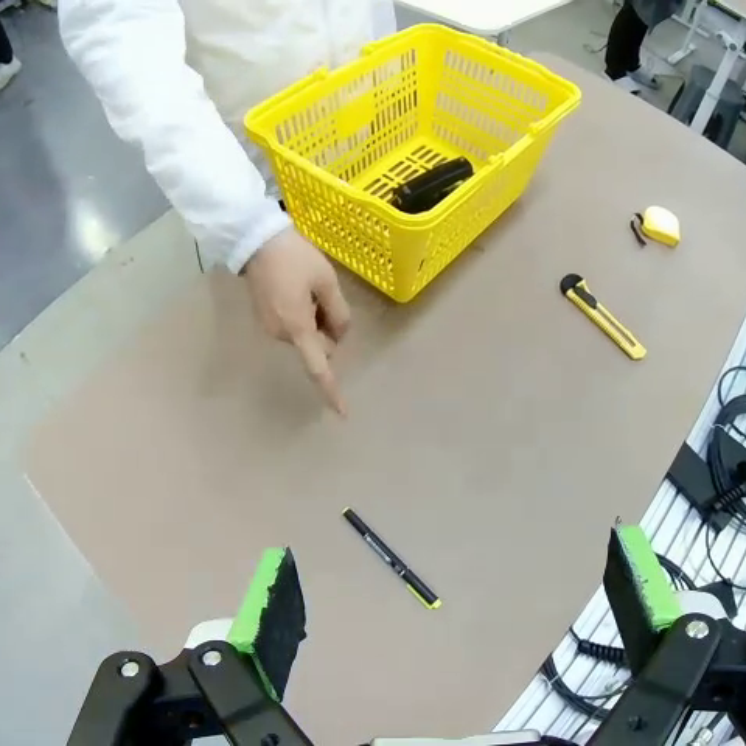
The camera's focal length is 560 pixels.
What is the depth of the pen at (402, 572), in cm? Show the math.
Physical size ≈ 13.1 cm
Opposite edges: (344, 512), (436, 607)
Size in pixels = sqrt((436 - 344)^2 + (607 - 512)^2) = 132 px
Depth = focal length * physical size / size in pixels = 560 * 13.1 / 132 = 55.6 cm
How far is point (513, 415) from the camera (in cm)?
62.1
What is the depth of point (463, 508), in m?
0.57
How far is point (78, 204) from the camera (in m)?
1.94
